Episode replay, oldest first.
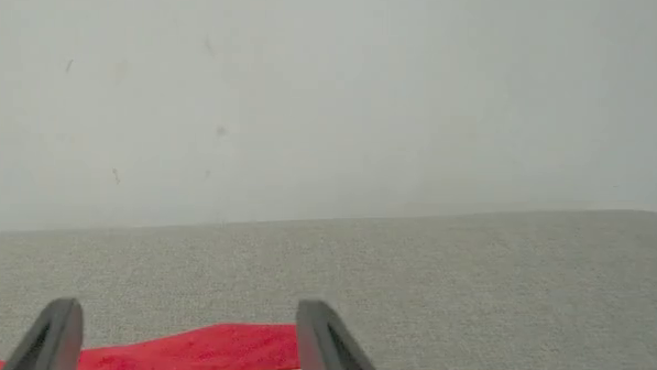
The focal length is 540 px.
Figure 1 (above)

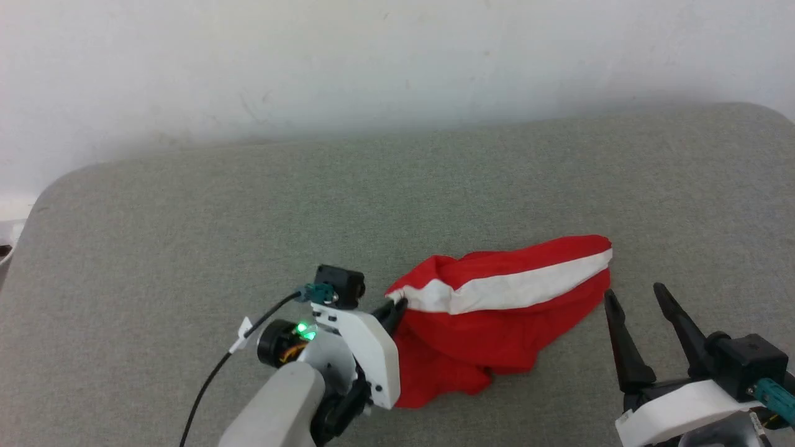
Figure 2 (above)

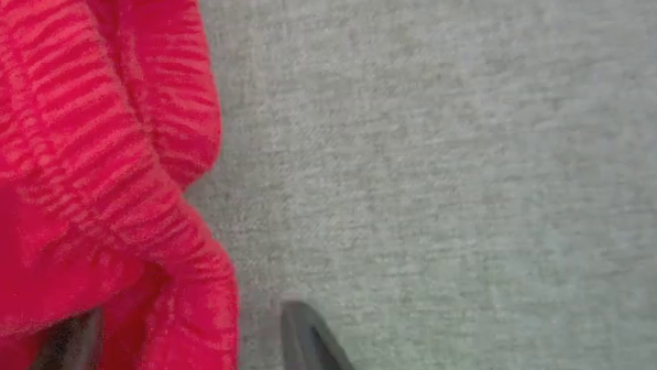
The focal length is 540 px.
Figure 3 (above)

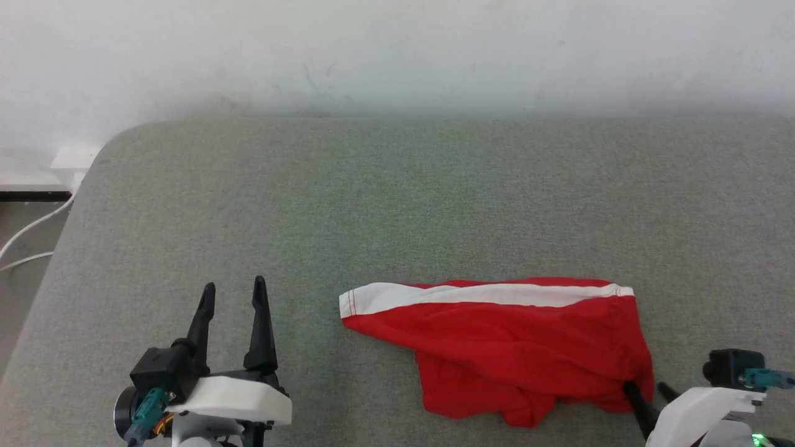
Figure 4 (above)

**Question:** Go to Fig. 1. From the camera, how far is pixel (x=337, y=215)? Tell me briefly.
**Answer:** It's roughly 65.5 cm from the lens.

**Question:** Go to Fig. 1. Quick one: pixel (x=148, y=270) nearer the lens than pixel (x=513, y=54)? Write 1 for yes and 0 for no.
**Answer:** 1

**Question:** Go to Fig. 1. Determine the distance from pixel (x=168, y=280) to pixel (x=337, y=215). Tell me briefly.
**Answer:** ~30.5 cm

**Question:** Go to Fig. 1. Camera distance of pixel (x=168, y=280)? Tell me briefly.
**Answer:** I'd say 37.8 cm.

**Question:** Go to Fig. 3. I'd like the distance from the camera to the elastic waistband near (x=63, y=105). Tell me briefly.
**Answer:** Estimated at 7.8 cm.

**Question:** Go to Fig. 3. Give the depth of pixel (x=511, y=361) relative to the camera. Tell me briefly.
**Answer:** About 10.2 cm from the camera.

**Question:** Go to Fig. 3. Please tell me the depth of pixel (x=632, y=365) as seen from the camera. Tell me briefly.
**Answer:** Close to 10.3 cm.

